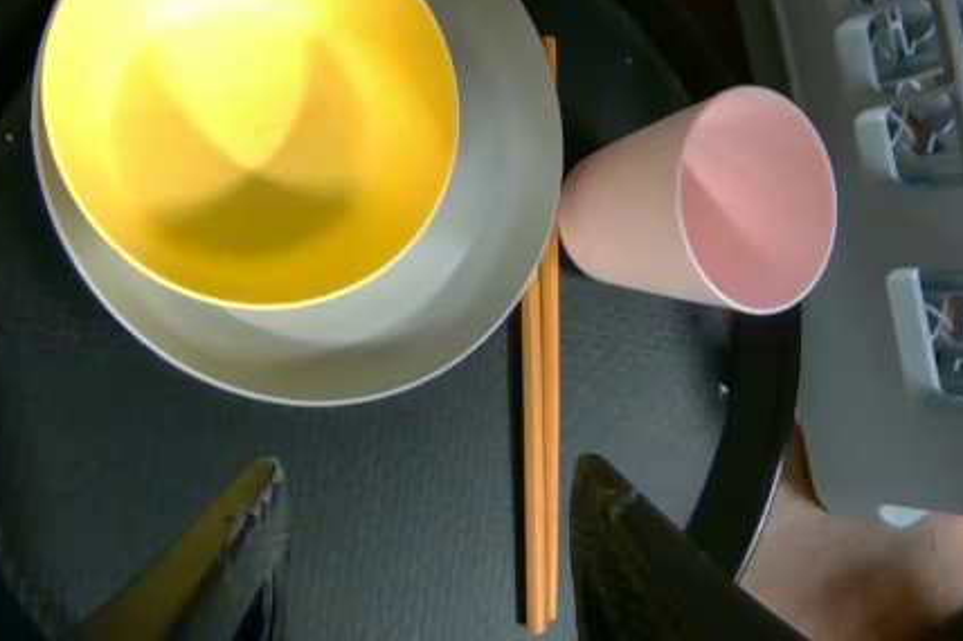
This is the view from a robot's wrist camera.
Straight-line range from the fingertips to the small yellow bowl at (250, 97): 7.6 inches.
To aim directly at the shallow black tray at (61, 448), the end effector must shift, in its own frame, down.
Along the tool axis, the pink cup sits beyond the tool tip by 7.2 inches.
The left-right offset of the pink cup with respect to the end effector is 4.5 inches right.
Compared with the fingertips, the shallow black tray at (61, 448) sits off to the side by 4.6 inches left.
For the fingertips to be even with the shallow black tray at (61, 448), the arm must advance 4.2 inches.
